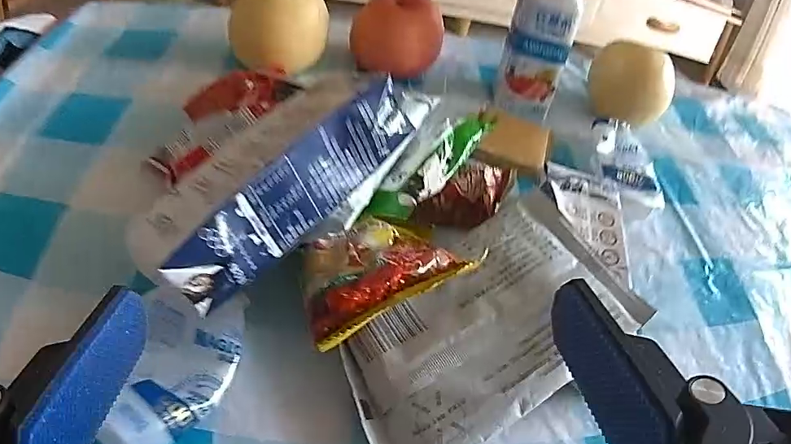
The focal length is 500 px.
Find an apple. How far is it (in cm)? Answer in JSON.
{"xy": [398, 32], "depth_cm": 37.6}
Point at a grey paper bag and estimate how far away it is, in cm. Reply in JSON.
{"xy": [465, 343], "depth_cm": 19.9}
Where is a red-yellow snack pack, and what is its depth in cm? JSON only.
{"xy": [384, 270], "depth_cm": 19.1}
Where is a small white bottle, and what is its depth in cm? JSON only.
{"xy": [181, 376], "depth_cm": 17.7}
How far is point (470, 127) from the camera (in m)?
0.297
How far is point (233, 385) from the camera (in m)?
0.195
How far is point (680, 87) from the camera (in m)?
0.489
